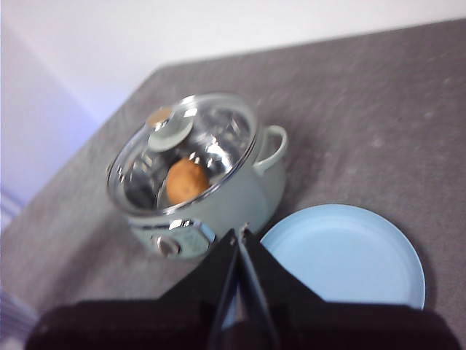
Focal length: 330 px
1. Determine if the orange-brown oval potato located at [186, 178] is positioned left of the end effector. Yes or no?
yes
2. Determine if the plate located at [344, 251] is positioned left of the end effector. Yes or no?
no
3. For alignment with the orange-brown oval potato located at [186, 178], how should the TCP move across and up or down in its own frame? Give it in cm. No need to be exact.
left 7 cm, down 11 cm
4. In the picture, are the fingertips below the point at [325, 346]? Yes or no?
no
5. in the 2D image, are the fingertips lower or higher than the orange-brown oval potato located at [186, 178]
lower
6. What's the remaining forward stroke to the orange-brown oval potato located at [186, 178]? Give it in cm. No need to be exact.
32 cm
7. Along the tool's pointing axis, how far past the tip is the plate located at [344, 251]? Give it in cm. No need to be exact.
23 cm
